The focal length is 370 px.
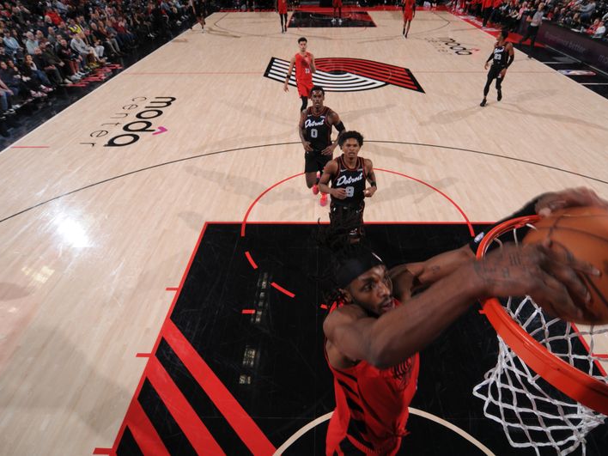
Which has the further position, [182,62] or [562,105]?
[182,62]

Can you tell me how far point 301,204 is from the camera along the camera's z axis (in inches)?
240

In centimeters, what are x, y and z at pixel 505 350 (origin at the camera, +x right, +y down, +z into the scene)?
(138, 84, 249)

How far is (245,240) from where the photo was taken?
5.39 m

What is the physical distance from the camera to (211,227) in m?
5.69

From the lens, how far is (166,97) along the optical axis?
10485mm

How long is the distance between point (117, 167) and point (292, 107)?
4567 millimetres

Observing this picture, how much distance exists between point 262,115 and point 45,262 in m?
5.84

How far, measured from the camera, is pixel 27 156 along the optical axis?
7.78 meters

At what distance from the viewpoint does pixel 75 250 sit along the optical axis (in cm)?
540

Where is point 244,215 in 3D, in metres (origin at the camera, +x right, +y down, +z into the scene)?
(-0.94, -0.19, 5.88)

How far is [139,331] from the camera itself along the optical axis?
425 centimetres

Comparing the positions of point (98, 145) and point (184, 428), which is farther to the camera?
point (98, 145)

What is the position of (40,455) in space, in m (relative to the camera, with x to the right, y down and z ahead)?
(-2.28, 1.97, 3.29)

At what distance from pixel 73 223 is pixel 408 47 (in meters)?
13.9

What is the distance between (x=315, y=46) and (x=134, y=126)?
9165 mm

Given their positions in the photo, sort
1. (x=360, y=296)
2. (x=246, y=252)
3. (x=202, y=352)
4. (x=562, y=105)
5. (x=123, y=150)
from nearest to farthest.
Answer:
(x=360, y=296), (x=202, y=352), (x=246, y=252), (x=123, y=150), (x=562, y=105)

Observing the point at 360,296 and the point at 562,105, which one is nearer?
the point at 360,296

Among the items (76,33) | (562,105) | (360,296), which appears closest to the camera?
(360,296)

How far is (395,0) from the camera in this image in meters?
23.9

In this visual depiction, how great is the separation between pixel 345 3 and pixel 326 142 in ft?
77.1

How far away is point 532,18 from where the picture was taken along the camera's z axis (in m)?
15.3

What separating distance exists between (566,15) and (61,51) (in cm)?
1901
